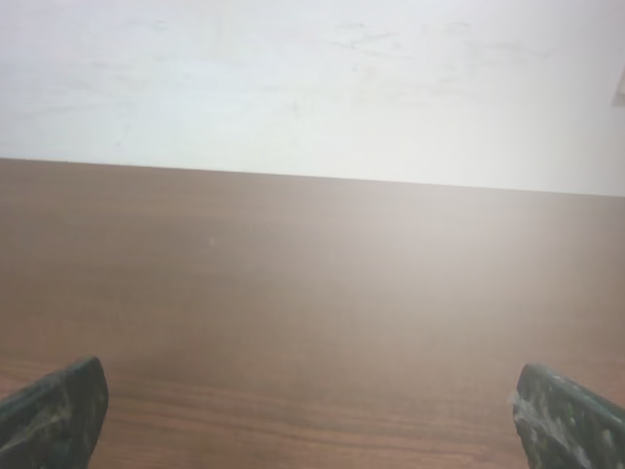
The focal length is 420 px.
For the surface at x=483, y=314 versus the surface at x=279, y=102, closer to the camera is the surface at x=483, y=314.
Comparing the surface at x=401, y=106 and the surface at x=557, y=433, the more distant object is the surface at x=401, y=106.
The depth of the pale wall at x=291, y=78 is 56.1 cm.
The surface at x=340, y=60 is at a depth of 54.4 cm.
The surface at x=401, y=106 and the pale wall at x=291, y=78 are 15.2 cm apart.
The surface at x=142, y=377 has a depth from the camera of 30.4 cm.
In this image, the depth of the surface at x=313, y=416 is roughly 28.0 cm.
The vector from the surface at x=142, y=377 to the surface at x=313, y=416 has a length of 12.6 cm.
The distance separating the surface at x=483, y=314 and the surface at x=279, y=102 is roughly 37.9 cm.
